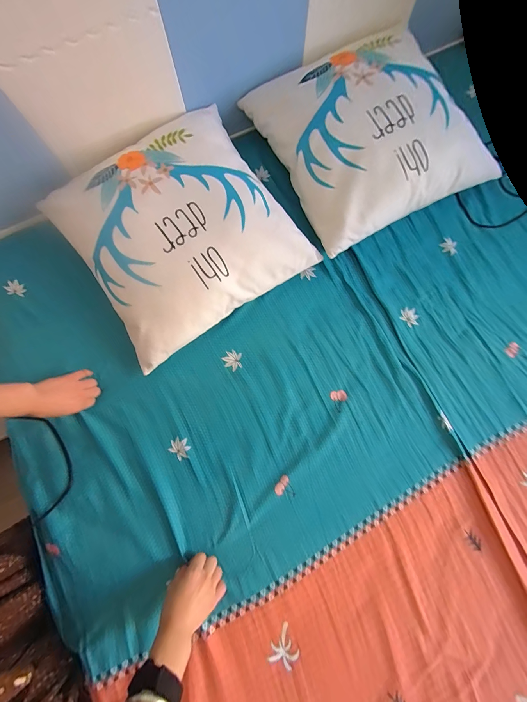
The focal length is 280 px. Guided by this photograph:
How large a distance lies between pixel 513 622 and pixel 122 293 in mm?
862

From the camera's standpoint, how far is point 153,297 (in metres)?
0.496

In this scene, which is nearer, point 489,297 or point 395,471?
point 395,471

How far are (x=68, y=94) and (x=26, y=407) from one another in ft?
1.756

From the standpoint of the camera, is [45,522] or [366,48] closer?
[45,522]

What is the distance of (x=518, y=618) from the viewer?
1.515ft

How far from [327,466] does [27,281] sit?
716mm

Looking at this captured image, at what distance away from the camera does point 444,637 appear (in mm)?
454

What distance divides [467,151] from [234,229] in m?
0.482

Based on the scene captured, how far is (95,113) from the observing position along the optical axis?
1.779 feet

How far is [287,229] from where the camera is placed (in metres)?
0.542

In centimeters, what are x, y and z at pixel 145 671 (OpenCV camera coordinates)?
(-14.2, 38.6, 33.8)

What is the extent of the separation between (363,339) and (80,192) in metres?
0.606

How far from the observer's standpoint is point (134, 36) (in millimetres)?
454

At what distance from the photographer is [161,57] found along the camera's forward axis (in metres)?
0.501

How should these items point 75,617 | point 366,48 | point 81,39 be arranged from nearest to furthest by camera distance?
point 81,39
point 75,617
point 366,48

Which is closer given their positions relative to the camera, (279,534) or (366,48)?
(279,534)

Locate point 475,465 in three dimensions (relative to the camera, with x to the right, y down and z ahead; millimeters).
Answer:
(387, 209, 513)

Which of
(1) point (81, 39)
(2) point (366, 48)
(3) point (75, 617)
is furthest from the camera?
(2) point (366, 48)

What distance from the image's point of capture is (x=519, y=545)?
48.7cm

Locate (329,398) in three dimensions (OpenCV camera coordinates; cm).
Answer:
(13.0, 9.3, 55.1)

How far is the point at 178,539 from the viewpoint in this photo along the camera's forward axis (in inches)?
19.42

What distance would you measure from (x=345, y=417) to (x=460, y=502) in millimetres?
247
